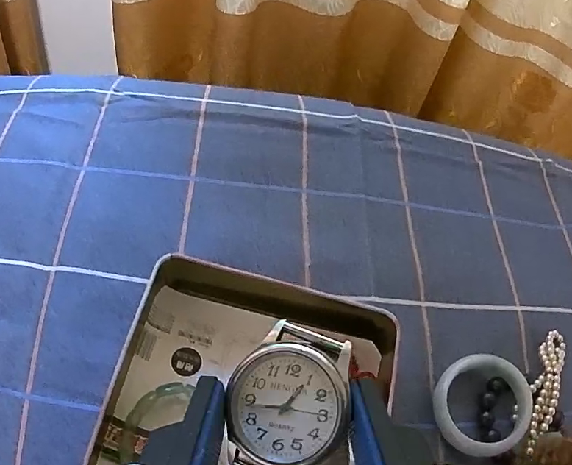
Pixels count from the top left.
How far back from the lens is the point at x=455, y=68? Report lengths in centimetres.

About 74 centimetres.

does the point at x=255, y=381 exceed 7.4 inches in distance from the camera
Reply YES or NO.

NO.

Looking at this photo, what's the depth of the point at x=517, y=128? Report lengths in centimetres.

About 79 centimetres.

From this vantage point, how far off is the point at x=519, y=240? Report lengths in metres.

About 0.38 metres.

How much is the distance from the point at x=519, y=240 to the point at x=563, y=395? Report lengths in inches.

About 6 inches.

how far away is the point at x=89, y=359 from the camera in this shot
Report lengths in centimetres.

About 26 centimetres.

